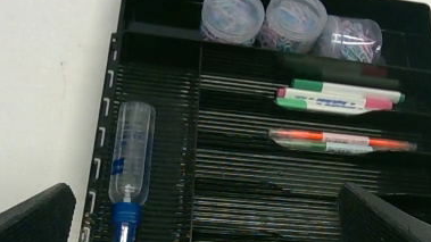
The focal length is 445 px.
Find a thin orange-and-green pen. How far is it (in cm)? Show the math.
Position in the image: (343, 139)
Edge pixels: (269, 137), (415, 149)
Apparent size = sqrt((415 - 269)**2 + (149 - 137)**2) = 146 px
Real size ~ 15.1 cm
Distance from the camera = focal length * real size / apparent size = 445 * 15.1 / 146 = 46.0 cm
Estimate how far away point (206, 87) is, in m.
0.43
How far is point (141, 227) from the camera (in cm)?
36.7
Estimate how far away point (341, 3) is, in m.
0.47
